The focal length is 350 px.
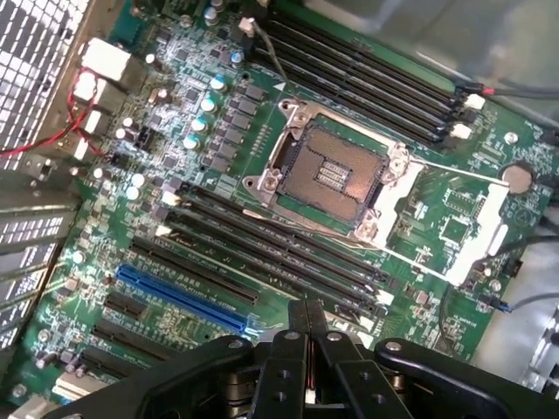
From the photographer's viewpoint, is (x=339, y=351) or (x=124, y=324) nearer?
(x=339, y=351)

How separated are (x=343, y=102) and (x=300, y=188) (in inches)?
2.42

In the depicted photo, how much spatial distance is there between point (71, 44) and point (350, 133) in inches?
6.63

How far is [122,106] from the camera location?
0.221 metres

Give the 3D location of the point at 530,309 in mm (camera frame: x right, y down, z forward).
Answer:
(186, 71, 252)

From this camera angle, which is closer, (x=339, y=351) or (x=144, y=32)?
(x=339, y=351)

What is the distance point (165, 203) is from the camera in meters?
0.222

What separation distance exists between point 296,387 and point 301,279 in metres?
0.148

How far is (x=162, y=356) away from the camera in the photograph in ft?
0.728

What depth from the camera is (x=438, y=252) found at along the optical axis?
9.09 inches

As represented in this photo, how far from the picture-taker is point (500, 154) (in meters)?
0.229

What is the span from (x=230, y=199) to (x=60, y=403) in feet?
0.587

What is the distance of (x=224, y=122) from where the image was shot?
22.3 centimetres

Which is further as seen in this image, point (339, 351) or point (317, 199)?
point (317, 199)

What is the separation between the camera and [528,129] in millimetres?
230

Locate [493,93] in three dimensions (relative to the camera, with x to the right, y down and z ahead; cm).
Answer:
(13.8, -7.7, 21.8)

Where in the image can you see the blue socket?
[180,294]

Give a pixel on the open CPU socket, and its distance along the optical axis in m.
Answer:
(327, 171), 0.225 m

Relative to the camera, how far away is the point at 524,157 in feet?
0.754
